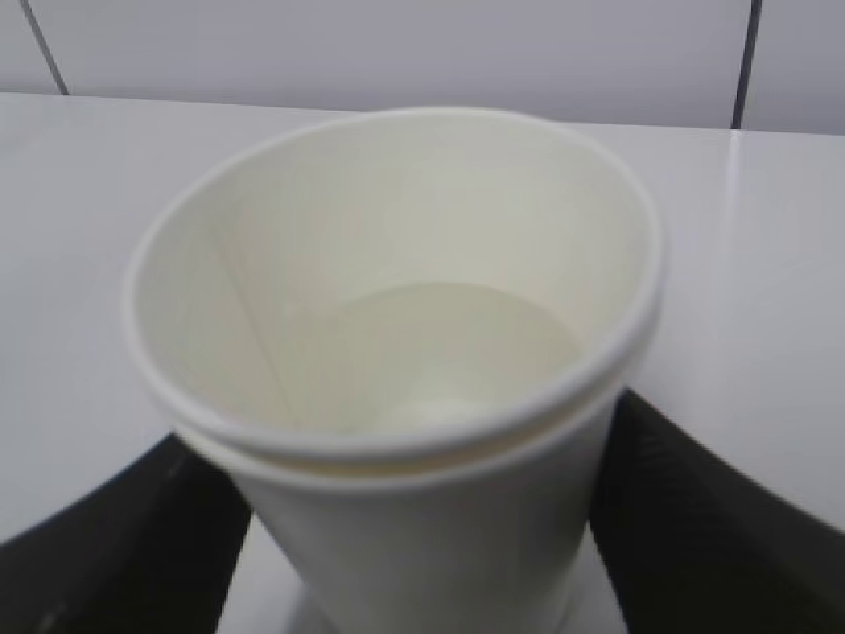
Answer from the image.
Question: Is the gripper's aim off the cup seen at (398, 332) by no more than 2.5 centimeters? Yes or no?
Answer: yes

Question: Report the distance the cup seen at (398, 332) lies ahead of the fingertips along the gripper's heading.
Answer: about 0.020 meters

